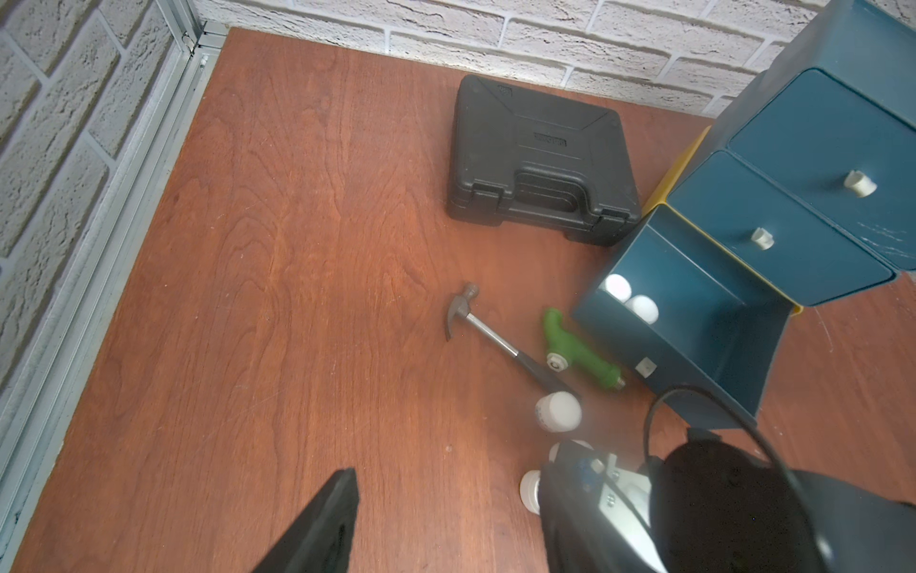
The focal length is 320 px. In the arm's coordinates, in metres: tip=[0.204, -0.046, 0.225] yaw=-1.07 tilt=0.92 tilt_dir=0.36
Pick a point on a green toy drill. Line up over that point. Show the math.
Green toy drill: at (577, 354)
Going straight down, the gripper lands at: (407, 462)
Offset right in the image: about 0.179 m
Offset up in the image: about 0.099 m
Image right, in the arm's axes = (cos(yaw), sin(yaw)) = (cos(-1.07), sin(-1.07)) = (0.480, -0.877)
Image up, in the arm's axes = (-sin(yaw), cos(yaw)) = (0.877, 0.480)
Move = offset right * image right + offset up * image up = 0.179 * (0.480, -0.877) + 0.099 * (0.877, 0.480) = (0.173, -0.109) m
New position = tip + move = (0.204, -0.046) + (0.173, -0.109) = (0.377, -0.155) m
Length of the move = sqrt(0.173^2 + (-0.109)^2) = 0.204 m
Lined up before the move (within 0.02 m)? 0.204 >= 0.02, so no
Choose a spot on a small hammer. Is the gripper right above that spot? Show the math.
Small hammer: at (489, 332)
Going straight down, the gripper lands at: (407, 462)
Offset right in the image: about 0.081 m
Offset up in the image: about 0.119 m
Image right, in the arm's axes = (cos(yaw), sin(yaw)) = (cos(-1.07), sin(-1.07)) = (0.480, -0.877)
Image up, in the arm's axes = (-sin(yaw), cos(yaw)) = (0.877, 0.480)
Move = offset right * image right + offset up * image up = 0.081 * (0.480, -0.877) + 0.119 * (0.877, 0.480) = (0.143, -0.014) m
New position = tip + move = (0.204, -0.046) + (0.143, -0.014) = (0.347, -0.060) m
Length of the move = sqrt(0.143^2 + (-0.014)^2) = 0.144 m
Lined up (within 0.02 m)? 0.144 >= 0.02, so no
